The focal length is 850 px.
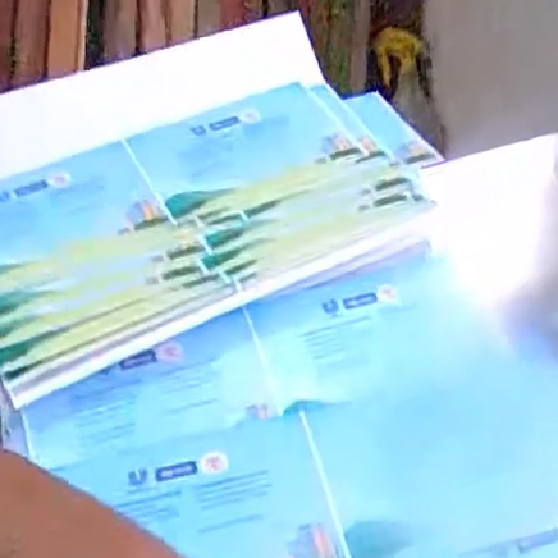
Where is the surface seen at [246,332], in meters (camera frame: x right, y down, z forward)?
(-0.022, 0.034, 0.559)

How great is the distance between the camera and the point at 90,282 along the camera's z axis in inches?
21.98

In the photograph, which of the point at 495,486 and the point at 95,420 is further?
the point at 95,420

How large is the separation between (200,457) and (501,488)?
16.5 cm

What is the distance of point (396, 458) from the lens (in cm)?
48.6

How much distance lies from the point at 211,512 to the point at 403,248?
9.15 inches

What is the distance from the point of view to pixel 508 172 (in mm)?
749

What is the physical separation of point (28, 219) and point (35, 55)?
20.1cm

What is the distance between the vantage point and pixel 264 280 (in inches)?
21.97

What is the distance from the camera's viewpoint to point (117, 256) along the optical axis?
1.894ft

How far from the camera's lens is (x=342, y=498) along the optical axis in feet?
1.536

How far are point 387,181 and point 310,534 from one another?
0.857ft

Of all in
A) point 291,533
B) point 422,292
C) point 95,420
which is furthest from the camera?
point 422,292

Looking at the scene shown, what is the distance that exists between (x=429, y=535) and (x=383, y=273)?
0.645ft

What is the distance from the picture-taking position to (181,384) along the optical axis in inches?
21.62

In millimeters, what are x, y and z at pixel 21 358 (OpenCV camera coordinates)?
(-157, 49, 518)

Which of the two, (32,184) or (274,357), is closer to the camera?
(274,357)

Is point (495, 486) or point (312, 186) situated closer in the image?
point (495, 486)

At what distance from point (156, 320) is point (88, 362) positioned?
50mm

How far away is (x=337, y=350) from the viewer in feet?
1.860

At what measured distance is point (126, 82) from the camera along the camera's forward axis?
0.680m

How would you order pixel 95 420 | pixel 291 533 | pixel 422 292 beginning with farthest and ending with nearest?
pixel 422 292 > pixel 95 420 > pixel 291 533

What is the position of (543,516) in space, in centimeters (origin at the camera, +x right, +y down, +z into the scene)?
(13.5, 12.1, 44.8)
